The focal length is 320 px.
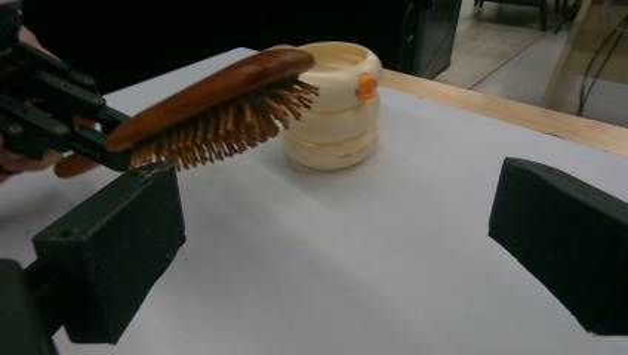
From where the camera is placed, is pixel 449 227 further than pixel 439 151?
No

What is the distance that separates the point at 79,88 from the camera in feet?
0.785

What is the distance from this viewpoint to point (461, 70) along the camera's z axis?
2.211 meters

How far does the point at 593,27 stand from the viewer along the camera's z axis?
1.131 metres

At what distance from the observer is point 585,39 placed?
116.0 centimetres

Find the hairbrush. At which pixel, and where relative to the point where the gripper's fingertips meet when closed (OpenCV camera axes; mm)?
(215, 95), offset (-60, -49, 54)

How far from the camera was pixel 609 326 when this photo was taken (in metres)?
0.063

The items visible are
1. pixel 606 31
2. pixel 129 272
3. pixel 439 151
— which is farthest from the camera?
pixel 606 31

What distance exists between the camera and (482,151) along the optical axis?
33.0 cm

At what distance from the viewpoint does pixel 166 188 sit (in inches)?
3.26

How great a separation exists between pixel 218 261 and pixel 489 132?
31.2 centimetres

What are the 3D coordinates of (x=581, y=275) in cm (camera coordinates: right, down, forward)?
(5.7, 2.1, 6.8)

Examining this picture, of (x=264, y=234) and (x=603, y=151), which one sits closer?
(x=264, y=234)

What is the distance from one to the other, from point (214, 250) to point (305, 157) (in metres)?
0.123

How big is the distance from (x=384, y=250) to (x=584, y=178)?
0.665 ft

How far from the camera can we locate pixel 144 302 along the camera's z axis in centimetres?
22.5

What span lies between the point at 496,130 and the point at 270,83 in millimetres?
295

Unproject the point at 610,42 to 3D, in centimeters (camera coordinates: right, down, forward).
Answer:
(101.8, -46.3, 109.8)
